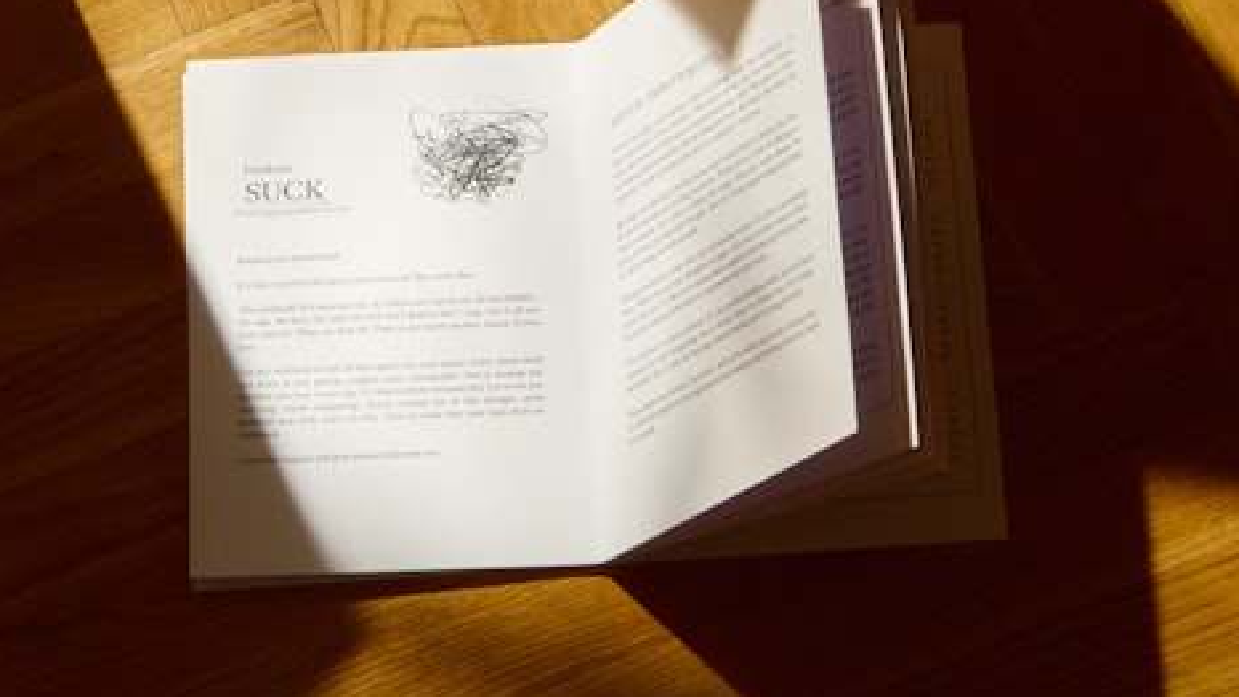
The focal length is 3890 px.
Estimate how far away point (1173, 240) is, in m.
1.403
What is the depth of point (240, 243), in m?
1.399
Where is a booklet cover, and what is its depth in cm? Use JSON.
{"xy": [594, 280], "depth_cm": 138.0}
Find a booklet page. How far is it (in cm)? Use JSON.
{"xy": [719, 230], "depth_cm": 133.0}
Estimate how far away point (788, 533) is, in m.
1.358
